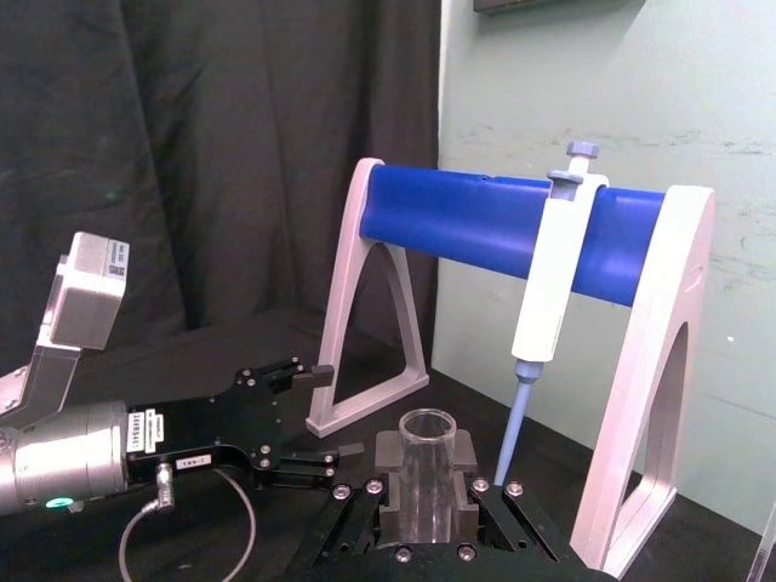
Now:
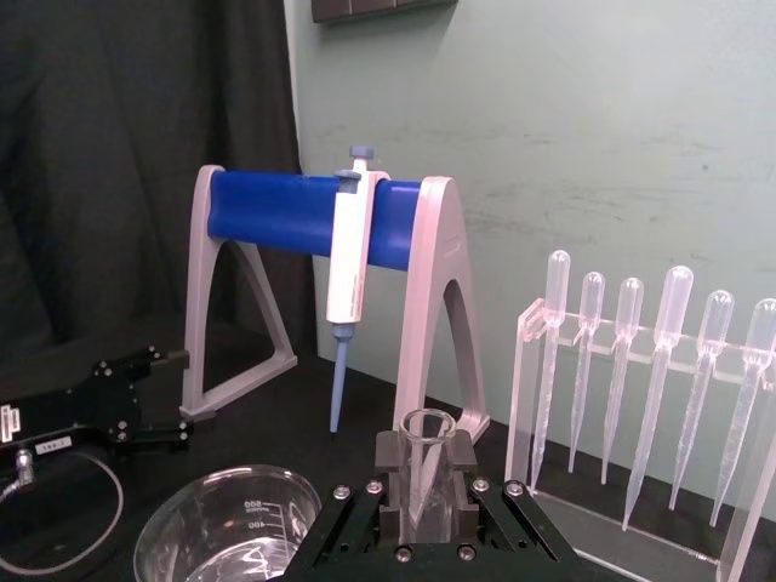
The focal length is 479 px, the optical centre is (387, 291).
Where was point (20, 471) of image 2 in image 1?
[159, 488]
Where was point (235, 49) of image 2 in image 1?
[387, 40]
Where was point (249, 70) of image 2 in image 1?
[398, 63]
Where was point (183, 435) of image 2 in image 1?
[329, 471]
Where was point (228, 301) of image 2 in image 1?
hidden
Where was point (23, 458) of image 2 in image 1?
[163, 474]
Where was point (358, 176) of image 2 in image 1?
[579, 179]
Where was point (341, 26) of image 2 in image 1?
[504, 15]
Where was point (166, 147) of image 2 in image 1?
[309, 139]
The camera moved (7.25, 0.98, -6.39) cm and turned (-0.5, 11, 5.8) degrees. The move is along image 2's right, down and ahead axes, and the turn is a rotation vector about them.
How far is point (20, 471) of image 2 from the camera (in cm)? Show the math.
Same point in image 1: (159, 488)
Lens distortion: small
With the camera's turn undone = (159, 488) rotated by (0.5, -11, -5.8) degrees = (59, 535)
Shift in y = 535 - 471 = 64 px
Pixels from centre = 535 - 291 = 244 px
Depth = (focal length * move down - pixels from centre * move ahead) / shift = (479 * 0.98 - 244 * (-6.39)) / 64 = (469.42 - (-1559.16)) / 64 = 2028.58 / 64 = 31.7 cm
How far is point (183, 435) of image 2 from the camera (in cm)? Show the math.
Same point in image 1: (329, 471)
Lens distortion: small
With the camera's turn undone = (329, 471) rotated by (0.5, -11, -5.8) degrees = (252, 483)
Shift in x = 252 - 183 = 69 px
Pixels from centre = 252 - 387 = -135 px
Depth = (focal length * move right - pixels from centre * move ahead) / shift = (479 * 7.25 - (-135) * (-6.39)) / 69 = (3472.75 - 862.65) / 69 = 2610.1 / 69 = 37.8 cm
